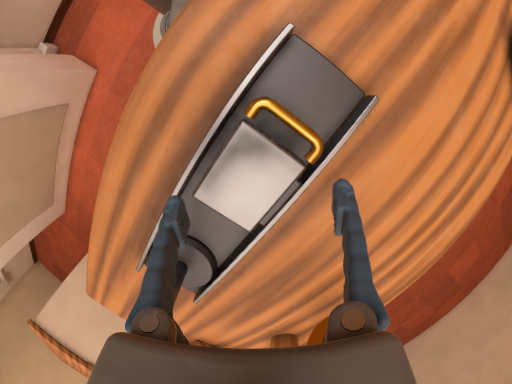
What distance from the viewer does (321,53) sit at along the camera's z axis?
0.640 ft

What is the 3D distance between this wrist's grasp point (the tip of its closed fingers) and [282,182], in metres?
0.046

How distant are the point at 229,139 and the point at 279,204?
0.276 ft

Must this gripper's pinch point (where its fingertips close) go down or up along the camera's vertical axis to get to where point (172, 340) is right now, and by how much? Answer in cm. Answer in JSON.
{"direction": "down", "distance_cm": 4.6}

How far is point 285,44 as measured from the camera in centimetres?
18.7

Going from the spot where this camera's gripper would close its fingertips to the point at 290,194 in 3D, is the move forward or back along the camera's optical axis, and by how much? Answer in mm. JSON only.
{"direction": "forward", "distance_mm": 38}

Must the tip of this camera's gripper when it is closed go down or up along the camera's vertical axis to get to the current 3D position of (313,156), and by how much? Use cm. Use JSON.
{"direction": "up", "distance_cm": 4.3}

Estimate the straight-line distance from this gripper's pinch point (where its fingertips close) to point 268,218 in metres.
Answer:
0.056

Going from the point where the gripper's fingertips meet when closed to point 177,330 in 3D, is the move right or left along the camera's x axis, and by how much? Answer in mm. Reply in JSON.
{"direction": "left", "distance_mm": 34}

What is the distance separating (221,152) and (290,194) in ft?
0.267

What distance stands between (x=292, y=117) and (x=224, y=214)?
0.405 ft

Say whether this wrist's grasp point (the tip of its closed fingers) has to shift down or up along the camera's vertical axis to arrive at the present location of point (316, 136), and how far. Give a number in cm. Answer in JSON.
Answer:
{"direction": "up", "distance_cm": 6.1}

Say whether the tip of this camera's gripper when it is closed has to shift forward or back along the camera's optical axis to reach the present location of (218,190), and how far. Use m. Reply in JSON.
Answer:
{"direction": "forward", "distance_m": 0.039}

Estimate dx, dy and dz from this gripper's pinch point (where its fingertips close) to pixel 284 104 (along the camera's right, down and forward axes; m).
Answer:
(0.030, -0.106, 0.039)

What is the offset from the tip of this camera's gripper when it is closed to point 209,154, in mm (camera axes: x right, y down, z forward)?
(-57, -54, 67)

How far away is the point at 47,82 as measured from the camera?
598 mm

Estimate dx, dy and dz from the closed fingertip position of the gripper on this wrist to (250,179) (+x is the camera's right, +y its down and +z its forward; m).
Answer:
(-0.007, -0.022, 0.033)

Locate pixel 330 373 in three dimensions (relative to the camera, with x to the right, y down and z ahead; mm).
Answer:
(19, 45, 36)

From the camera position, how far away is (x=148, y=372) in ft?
0.126

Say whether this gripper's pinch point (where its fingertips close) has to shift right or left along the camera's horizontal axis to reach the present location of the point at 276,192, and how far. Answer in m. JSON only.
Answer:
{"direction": "right", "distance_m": 0.019}
